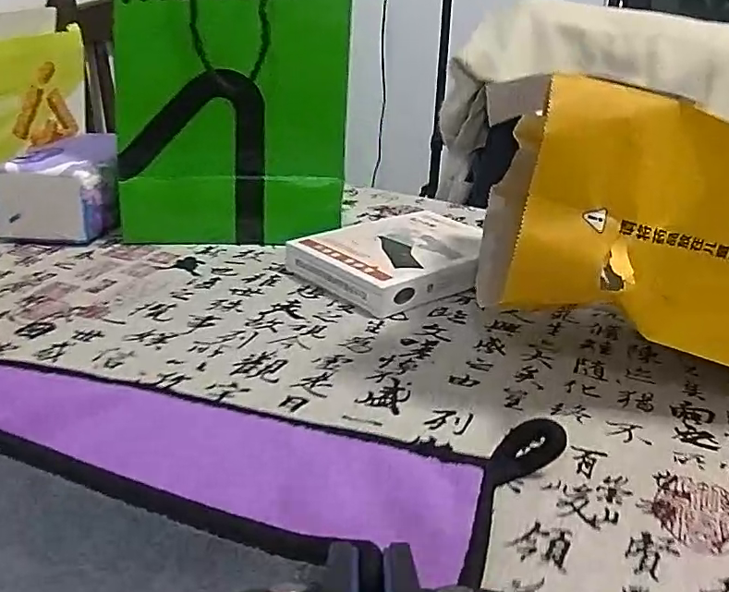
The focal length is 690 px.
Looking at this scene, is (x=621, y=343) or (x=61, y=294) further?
(x=61, y=294)

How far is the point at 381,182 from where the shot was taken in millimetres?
1783

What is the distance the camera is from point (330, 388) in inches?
13.00

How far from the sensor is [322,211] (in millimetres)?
512

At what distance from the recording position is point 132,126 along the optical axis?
48.7cm

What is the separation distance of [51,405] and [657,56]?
1186 mm

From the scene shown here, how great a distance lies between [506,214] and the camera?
0.393m

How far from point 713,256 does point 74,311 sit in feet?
1.172

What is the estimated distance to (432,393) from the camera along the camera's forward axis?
32.8 cm

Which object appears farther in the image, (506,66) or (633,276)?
(506,66)

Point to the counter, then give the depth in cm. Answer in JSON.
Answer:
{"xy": [690, 536], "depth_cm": 23.2}

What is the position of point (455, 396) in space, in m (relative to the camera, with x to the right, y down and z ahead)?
(0.044, 0.048, 0.326)

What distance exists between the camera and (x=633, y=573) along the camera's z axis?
218mm

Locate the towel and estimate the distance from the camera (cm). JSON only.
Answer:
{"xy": [219, 453], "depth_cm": 26.9}

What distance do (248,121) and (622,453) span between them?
1.127 feet

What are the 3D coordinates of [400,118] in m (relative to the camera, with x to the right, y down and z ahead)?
(0.091, -0.461, 1.737)

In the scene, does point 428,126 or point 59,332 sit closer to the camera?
point 59,332

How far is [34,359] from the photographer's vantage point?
0.346 meters

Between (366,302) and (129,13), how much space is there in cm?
27.8
